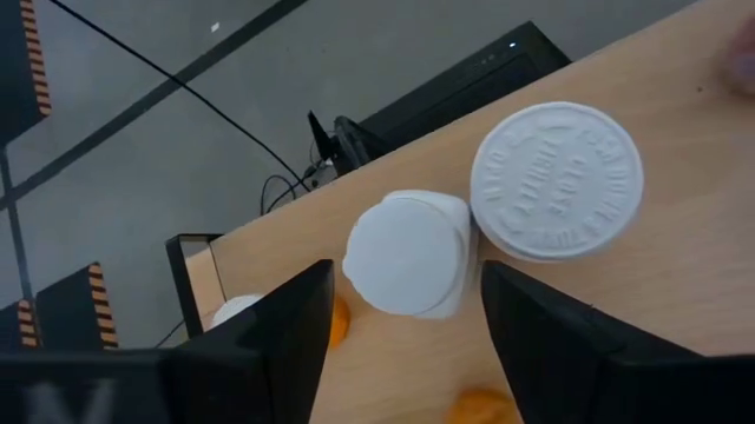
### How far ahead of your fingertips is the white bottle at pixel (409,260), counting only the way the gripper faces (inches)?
about 0.6 inches

